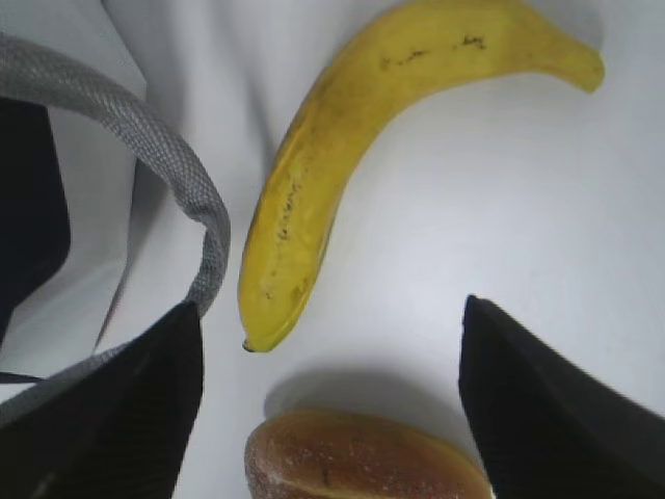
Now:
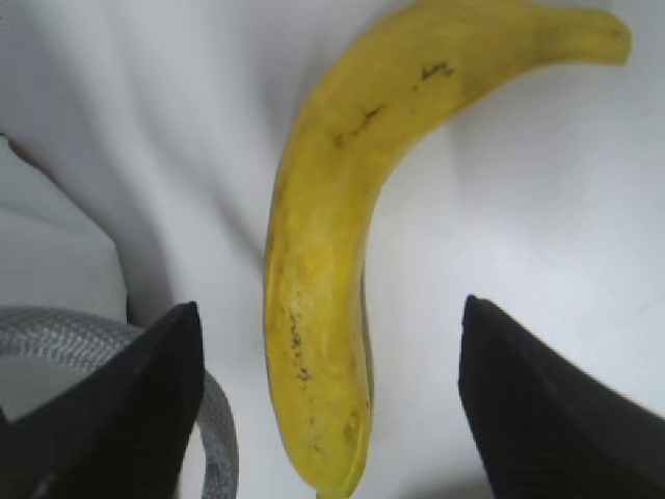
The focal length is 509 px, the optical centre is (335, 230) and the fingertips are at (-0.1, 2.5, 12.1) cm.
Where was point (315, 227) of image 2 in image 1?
[339, 124]
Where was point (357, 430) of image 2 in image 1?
[302, 294]
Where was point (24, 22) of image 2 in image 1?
out of view
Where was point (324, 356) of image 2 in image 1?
[304, 225]
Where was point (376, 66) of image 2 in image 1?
[434, 19]
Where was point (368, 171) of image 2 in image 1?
[396, 96]
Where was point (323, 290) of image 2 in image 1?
[325, 174]
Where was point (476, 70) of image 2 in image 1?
[500, 53]
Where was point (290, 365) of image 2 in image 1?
[276, 223]
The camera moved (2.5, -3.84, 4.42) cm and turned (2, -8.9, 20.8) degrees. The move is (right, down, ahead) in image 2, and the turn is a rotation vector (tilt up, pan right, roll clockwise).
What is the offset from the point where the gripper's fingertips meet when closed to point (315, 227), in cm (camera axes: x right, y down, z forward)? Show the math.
Match in image 1: (339, 124)
Lens distortion: small
Without the rotation = (339, 124) rotated by (-2, 8.9, -20.8) degrees = (382, 133)
Disparity in y = 133 - 227 = -94 px
Pixels from centre = 133 - 230 = -97 px
Depth = (focal length × move down - pixels from centre × move ahead) / disparity = (509 × (-3.84) - (-97) × 4.42) / (-94) = (-1954.56 - (-428.74)) / (-94) = -1525.82 / (-94) = 16.2 cm
Right of the camera = (x - centre x) × depth / focal length = (315 - 335) × 16.2 / 509 = -0.6 cm
Down from the camera = (y - centre y) × depth / focal length = (227 - 230) × 16.2 / 509 = -0.1 cm
Offset = (right, down, depth) - fingertips = (-0.6, -0.1, 16.2) - (-0.1, 2.5, 12.1) = (-0.5, -2.6, 4.1) cm
Between the fingers? no
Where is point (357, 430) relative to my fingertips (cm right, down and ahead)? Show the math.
Match in image 1: (302, 294)
Lens distortion: small
Without the rotation = (302, 294) rotated by (-2, 8.9, -20.8) degrees = (408, 306)
Disparity in y = 306 - 430 = -124 px
Pixels from centre = 306 - 230 = 76 px
Depth = (focal length × move down - pixels from centre × move ahead) / disparity = (509 × (-3.84) - 76 × 4.42) / (-124) = (-1954.56 - 335.92) / (-124) = -2290.48 / (-124) = 18.5 cm
Right of the camera = (x - centre x) × depth / focal length = (357 - 335) × 18.5 / 509 = 0.8 cm
Down from the camera = (y - centre y) × depth / focal length = (430 - 230) × 18.5 / 509 = 7.3 cm
Offset = (right, down, depth) - fingertips = (0.8, 7.3, 18.5) - (-0.1, 2.5, 12.1) = (0.9, 4.8, 6.4) cm
Between the fingers? no
